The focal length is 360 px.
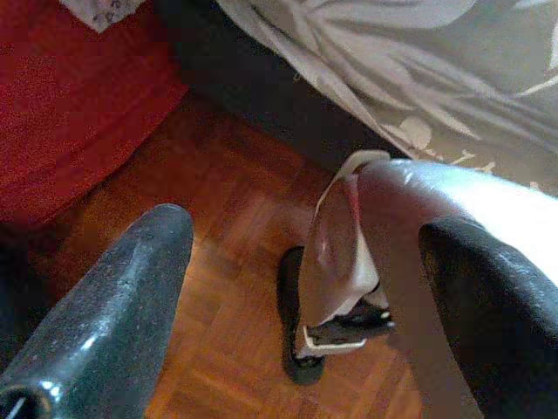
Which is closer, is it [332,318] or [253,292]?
[332,318]

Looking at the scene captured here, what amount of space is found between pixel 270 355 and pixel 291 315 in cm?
7.6

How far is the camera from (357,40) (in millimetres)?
246

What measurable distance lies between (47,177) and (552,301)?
1.494ft

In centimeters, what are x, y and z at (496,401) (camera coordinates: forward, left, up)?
(6.6, -4.1, -3.7)

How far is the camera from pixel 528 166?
27.9 centimetres

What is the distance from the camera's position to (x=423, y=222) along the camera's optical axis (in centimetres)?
12.1

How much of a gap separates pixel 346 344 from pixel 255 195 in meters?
0.291

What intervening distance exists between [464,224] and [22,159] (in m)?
0.399

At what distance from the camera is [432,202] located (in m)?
0.125

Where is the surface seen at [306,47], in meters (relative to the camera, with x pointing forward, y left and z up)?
(0.280, -0.021, 0.129)

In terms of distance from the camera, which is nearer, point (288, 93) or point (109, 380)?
point (109, 380)

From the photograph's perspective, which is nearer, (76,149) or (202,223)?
(76,149)

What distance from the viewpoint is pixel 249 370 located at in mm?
529

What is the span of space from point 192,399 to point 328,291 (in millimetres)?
391

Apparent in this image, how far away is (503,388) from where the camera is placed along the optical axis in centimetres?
6.4

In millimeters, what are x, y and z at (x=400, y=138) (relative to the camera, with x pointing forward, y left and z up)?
(317, -109, 63)

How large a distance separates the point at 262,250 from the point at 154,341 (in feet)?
1.568

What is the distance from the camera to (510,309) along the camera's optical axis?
0.064m

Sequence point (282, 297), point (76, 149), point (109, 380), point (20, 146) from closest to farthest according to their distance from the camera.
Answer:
point (109, 380)
point (20, 146)
point (76, 149)
point (282, 297)

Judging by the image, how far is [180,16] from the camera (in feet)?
1.085

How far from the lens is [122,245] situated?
0.071 m

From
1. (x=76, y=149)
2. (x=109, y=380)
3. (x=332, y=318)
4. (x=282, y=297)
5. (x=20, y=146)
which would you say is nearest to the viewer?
(x=109, y=380)
